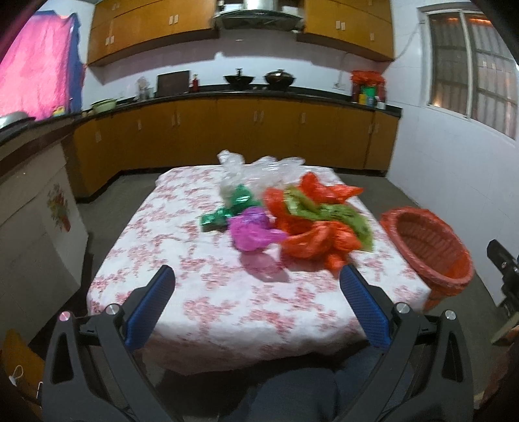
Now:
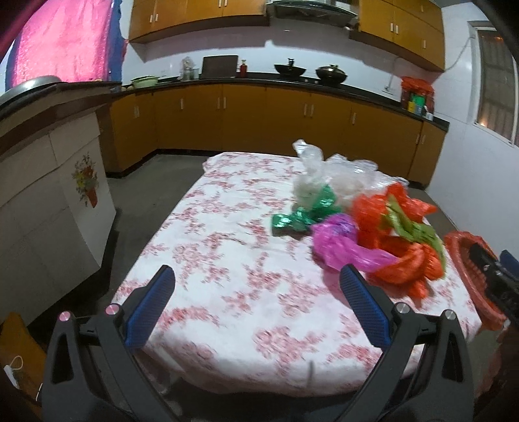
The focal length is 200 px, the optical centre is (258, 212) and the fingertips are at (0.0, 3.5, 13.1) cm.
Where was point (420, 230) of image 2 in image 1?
[331, 210]
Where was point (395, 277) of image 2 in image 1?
[302, 252]
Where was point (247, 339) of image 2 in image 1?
[178, 307]
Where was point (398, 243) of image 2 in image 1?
[304, 223]
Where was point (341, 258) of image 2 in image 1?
[244, 240]
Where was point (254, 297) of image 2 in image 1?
[184, 277]
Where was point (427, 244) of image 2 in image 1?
[338, 221]
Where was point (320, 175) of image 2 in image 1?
[240, 177]
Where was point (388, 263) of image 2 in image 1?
[282, 239]
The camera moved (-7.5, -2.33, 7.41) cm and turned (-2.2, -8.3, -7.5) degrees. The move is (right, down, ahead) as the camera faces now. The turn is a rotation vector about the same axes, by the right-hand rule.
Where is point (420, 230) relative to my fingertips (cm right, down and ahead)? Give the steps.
In image 1: (331, 210)
Lens distortion: too large to triangulate
Depth ≈ 22.4 cm
Right of the camera ≈ 24.1 cm
Down from the camera ≈ 2.7 cm
Offset = (right, down, depth) - fingertips = (24.1, 2.7, 22.4) - (0.0, 3.5, 13.1) = (24.1, -0.8, 9.3) cm
Between the fingers? no
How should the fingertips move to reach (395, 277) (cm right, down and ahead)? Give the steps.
In image 1: (302, 252)
Lens distortion: too large to triangulate
Depth ≈ 19.2 cm
Right of the camera ≈ 16.7 cm
Down from the camera ≈ 7.9 cm
Offset = (right, down, depth) - fingertips = (16.7, 7.9, 19.2) - (0.0, 3.5, 13.1) = (16.7, 4.4, 6.1) cm
Between the fingers? no
